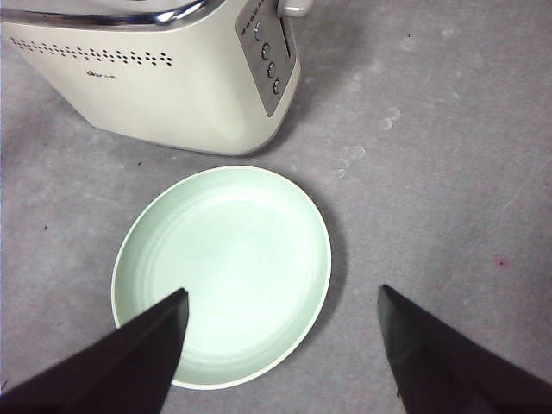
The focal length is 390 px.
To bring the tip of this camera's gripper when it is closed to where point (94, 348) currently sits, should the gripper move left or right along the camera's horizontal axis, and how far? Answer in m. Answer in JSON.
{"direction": "left", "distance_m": 0.042}

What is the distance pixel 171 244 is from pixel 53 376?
31.3 centimetres

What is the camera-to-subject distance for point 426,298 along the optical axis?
31.6 centimetres

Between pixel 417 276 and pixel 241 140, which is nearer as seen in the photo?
pixel 417 276

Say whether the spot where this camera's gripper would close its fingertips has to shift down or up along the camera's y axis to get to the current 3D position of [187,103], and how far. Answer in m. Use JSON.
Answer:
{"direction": "up", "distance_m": 0.117}

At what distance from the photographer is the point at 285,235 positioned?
0.366 m

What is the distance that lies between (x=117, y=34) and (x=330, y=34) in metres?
0.275

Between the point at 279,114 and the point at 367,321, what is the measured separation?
215mm

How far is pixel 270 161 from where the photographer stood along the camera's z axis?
1.345 ft

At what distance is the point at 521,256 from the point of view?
0.316 metres

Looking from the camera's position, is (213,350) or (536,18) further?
(536,18)

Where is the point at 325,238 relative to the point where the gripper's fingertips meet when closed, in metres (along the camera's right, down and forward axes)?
(0.035, -0.002, 0.206)

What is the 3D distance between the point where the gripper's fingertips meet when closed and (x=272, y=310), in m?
0.220

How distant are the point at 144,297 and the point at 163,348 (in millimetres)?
280

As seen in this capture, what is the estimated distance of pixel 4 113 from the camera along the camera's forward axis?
0.538 meters

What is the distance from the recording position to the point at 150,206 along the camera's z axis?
1.235 feet

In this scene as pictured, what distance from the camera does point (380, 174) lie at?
1.234 ft

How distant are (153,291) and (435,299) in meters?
0.248

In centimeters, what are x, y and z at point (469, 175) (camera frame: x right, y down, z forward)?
(17.0, -2.8, 35.7)

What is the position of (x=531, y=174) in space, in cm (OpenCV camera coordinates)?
(21.9, -2.8, 34.4)

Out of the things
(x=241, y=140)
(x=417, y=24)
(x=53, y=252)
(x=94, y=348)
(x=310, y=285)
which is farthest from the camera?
(x=417, y=24)

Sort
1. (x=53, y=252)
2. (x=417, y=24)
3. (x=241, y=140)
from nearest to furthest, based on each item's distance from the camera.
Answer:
(x=241, y=140)
(x=53, y=252)
(x=417, y=24)

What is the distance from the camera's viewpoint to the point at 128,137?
0.466 metres

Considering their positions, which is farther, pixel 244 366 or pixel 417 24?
pixel 417 24

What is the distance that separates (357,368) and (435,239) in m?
0.127

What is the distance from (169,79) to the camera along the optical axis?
31.2 cm

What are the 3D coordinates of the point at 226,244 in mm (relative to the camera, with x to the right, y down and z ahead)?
(-54, 37, 373)
